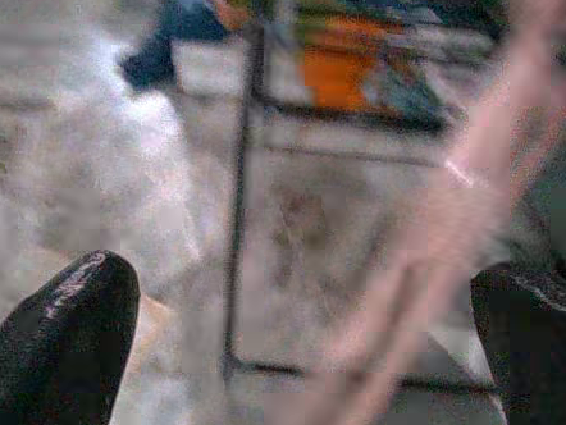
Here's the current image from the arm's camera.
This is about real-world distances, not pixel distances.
How far are point (286,274) and point (556,408) from each other? Roughly is fine. Reply in plain English. Straight line: 0.93 metres.
Tell me the distance from the viewpoint to point (173,257). Roughly is fine. Reply in plain English. I'd estimate 0.99 metres.
Give the depth of point (274,373) relative to the camera. Roughly is fine. Reply in plain English. Its depth is about 0.85 metres.
Who's closer to the camera, point (286,274) or point (46,364)? Reply in plain English. Point (46,364) is closer.
Point (28,156) is how far from the camera? Roughly is fine. Reply in plain English. It's 1.14 metres away.
